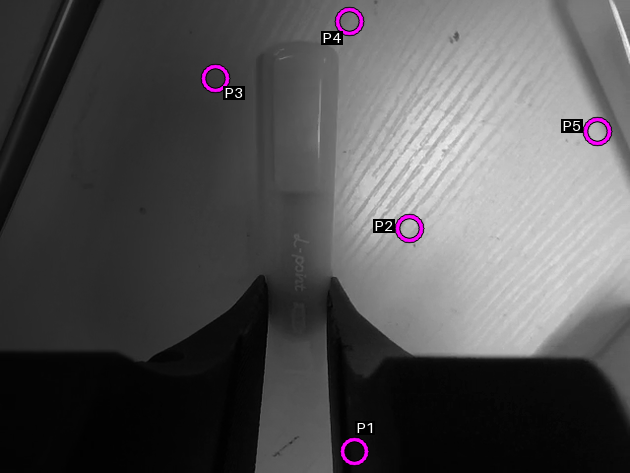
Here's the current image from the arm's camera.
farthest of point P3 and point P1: point P3
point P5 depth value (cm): 13.5
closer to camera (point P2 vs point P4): point P4
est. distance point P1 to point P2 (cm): 9.4
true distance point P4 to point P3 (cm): 4.8
